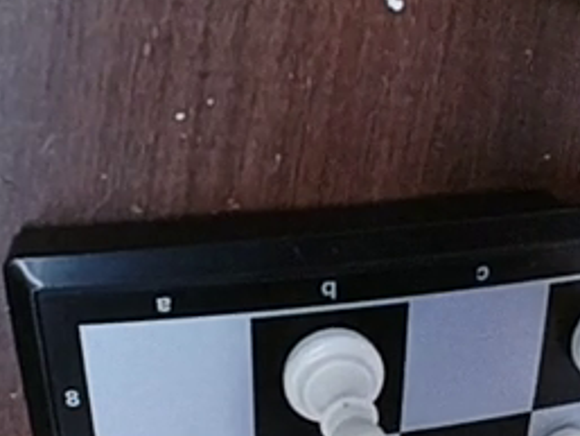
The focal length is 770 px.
what is distance of point [475, 290] to the camera
A) 0.083m
B) 0.280m
C) 0.152m
D) 0.515m
C) 0.152m
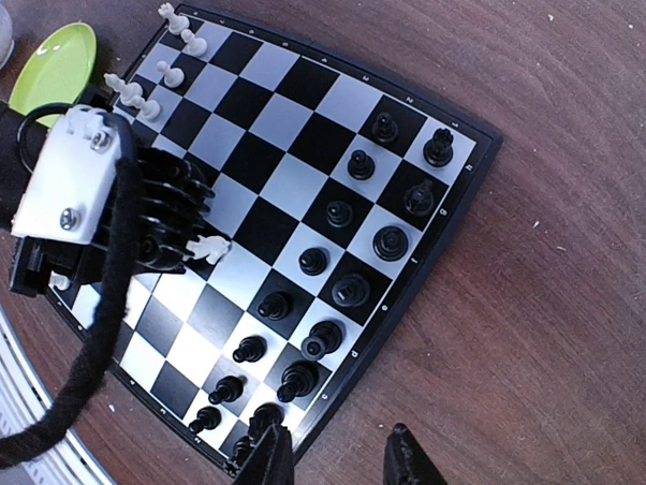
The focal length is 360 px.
what is distance of point [381, 49] to the camera
A) 0.233m
B) 0.401m
C) 0.691m
A) 0.233m
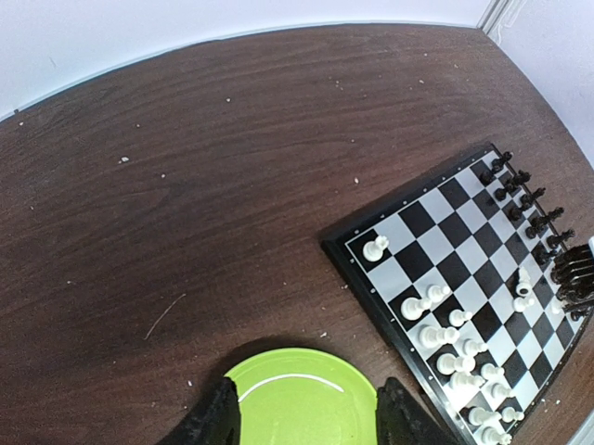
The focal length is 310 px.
what is distance of point [411, 114] to the camera
A) 0.784m
B) 0.376m
C) 1.635m
D) 0.180m
B) 0.376m
